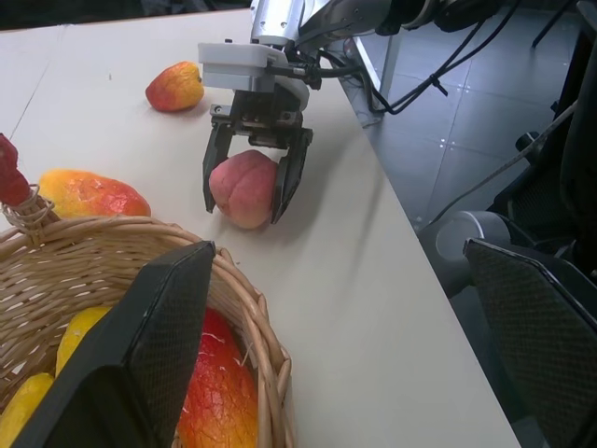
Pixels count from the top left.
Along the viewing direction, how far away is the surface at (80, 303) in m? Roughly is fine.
0.24
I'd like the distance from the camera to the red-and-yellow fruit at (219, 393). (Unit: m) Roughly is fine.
0.19
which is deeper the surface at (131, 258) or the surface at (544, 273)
surface at (131, 258)
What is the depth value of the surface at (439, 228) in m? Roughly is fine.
0.48
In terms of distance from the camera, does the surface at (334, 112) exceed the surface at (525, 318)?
Yes
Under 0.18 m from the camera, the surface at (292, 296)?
No
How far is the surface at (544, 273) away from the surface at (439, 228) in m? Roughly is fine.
0.43
